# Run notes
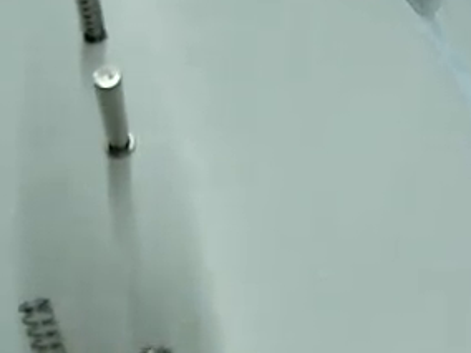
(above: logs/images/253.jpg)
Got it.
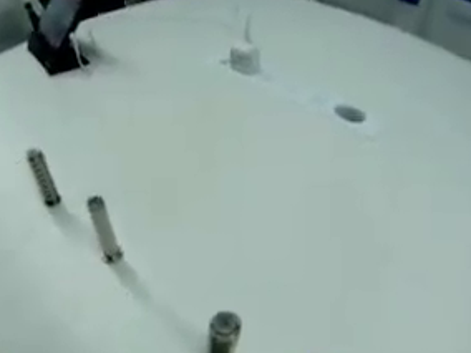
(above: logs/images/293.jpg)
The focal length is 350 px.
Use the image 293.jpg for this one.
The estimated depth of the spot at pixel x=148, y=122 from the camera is 39.0cm.
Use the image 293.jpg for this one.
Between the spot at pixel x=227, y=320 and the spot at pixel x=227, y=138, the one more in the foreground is the spot at pixel x=227, y=320.
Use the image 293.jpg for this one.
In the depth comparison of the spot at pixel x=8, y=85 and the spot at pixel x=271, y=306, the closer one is the spot at pixel x=271, y=306.
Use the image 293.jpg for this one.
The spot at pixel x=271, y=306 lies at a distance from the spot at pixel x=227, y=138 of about 19.4cm.
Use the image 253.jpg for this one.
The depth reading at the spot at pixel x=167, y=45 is 21.7cm.
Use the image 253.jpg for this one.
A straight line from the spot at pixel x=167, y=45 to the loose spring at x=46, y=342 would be 19.1cm long.
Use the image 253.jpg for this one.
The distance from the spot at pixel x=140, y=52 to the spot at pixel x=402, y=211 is 19.3cm.
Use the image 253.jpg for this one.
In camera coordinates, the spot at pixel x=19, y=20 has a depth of 20.8cm.
